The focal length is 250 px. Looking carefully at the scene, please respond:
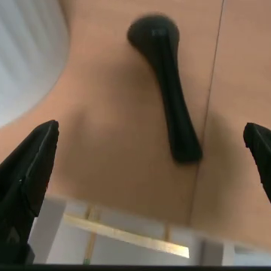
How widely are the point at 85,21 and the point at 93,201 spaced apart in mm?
168

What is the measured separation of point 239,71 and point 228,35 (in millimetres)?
45

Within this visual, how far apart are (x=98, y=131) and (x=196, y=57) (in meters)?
0.109

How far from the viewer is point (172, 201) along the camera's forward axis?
0.515ft

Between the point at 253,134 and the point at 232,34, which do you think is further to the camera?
the point at 232,34

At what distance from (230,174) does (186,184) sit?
0.100 ft

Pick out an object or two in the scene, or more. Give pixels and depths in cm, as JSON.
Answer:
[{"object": "black utensil", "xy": [166, 89], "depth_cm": 18.4}]

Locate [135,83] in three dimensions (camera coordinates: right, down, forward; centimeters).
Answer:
(0.0, -4.2, 20.0)

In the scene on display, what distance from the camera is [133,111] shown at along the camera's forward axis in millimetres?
187

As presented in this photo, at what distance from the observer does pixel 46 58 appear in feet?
0.604

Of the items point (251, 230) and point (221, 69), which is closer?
point (251, 230)

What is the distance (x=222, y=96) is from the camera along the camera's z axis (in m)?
0.194

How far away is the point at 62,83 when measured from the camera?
7.93 inches

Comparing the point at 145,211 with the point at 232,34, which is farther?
the point at 232,34

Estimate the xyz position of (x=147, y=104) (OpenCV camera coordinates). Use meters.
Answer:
(0.009, -0.024, 0.190)

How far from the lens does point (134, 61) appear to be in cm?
21.1

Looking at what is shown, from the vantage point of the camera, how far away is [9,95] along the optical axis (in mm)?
171

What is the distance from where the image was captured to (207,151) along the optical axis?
17.2 centimetres
